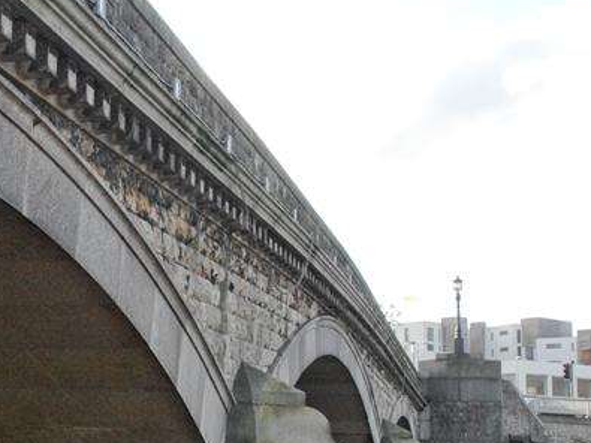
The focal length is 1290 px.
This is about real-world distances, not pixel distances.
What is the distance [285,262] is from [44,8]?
955cm

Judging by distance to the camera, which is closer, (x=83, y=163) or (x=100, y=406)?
(x=83, y=163)

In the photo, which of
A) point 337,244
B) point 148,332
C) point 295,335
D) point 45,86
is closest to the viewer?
point 45,86

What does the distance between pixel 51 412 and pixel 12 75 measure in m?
5.17

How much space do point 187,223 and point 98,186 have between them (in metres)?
3.07

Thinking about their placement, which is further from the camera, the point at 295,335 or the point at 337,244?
the point at 337,244

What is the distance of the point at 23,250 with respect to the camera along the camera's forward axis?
9712mm

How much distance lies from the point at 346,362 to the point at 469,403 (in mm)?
21414

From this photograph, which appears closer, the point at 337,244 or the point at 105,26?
the point at 105,26

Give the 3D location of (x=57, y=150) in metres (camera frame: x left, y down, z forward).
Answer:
(1.75, -0.53, 9.45)

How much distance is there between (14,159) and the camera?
8.68m

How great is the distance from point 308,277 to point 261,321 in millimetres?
3074

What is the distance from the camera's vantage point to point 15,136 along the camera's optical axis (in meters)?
8.71

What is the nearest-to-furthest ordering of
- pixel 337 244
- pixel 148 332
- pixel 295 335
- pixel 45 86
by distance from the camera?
pixel 45 86 → pixel 148 332 → pixel 295 335 → pixel 337 244

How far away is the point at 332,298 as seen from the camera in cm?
2173

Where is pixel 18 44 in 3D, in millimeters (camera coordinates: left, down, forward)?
(1845, -1191, 8528)

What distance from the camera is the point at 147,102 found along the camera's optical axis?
1098cm

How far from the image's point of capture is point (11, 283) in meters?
10.5

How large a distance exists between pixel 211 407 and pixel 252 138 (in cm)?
458

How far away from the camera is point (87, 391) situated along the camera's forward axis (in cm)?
1256

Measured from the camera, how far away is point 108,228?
10.6 meters

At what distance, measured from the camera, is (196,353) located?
42.7ft

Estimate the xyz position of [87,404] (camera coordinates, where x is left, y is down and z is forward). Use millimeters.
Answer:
(2078, 1841, 12782)
